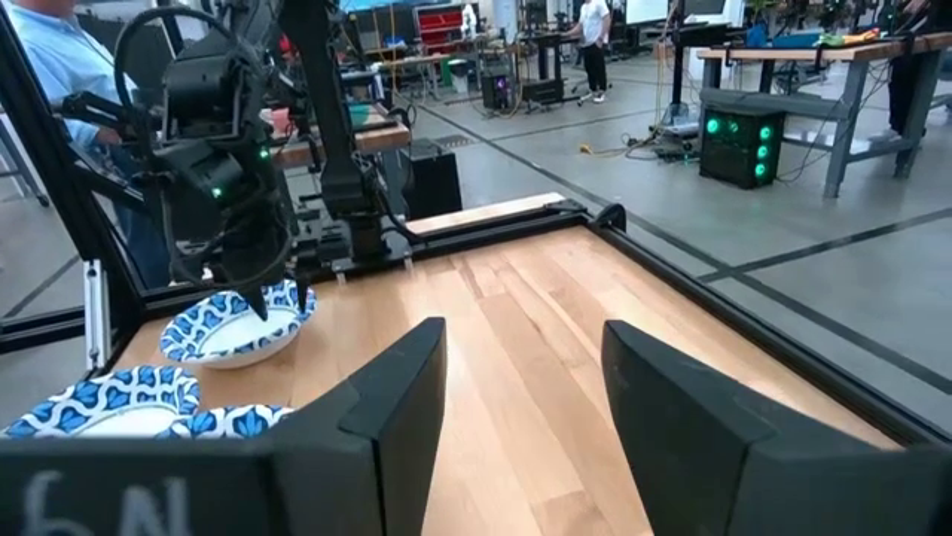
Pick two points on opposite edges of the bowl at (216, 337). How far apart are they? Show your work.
Actual size ~ 18.3 cm
Edge pixels: (160, 342), (311, 314)
Apparent size = sqrt((311 - 160)**2 + (342 - 314)**2) = 154 px
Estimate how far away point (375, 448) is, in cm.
6.1
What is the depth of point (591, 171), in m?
4.080
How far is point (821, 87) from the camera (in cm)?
334.6
